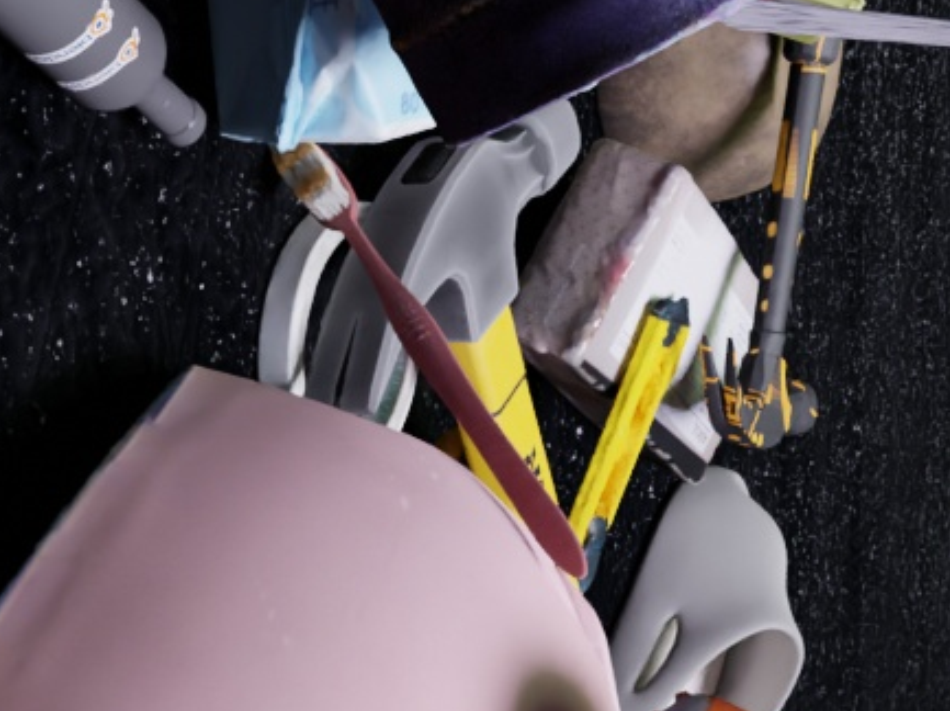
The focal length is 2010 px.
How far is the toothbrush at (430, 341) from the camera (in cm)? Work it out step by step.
Opposite edges: (292, 148), (587, 567)
Actual size across the view ~ 14.6 cm
Apparent size = sqrt((587 - 292)**2 + (567 - 148)**2) = 512 px
Distance from the camera = focal length * actual size / apparent size = 2010 * 14.6 / 512 = 57.3 cm
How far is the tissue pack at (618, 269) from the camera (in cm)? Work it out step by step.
Opposite edges: (702, 190), (587, 416)
Actual size across the view ~ 10.8 cm
Apparent size = sqrt((702 - 587)**2 + (416 - 190)**2) = 254 px
Distance from the camera = focal length * actual size / apparent size = 2010 * 10.8 / 254 = 85.5 cm
